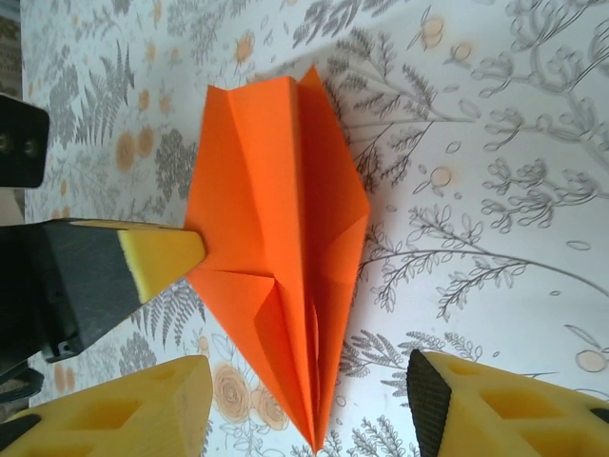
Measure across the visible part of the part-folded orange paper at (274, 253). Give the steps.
True size ≈ 8.0 cm
Edges: (204, 241), (357, 267)
Size in pixels = sqrt((357 - 204)^2 + (267 - 241)^2) = 155 px
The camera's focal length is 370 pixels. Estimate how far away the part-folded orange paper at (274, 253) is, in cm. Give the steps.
Distance = focal length * true size / size in pixels = 370 * 8.0 / 155 = 19.1 cm
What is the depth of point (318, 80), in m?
0.195
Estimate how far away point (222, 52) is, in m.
0.269
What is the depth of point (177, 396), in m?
0.070
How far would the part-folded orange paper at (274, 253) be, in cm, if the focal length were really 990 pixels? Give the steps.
Distance = focal length * true size / size in pixels = 990 * 8.0 / 155 = 51.1 cm
